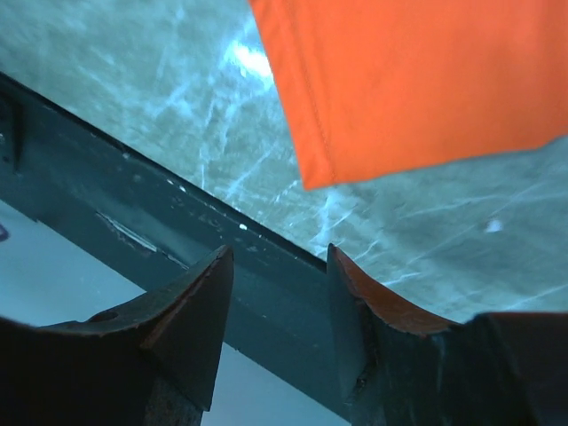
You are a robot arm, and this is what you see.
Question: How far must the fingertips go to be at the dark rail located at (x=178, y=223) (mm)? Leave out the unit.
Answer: 137

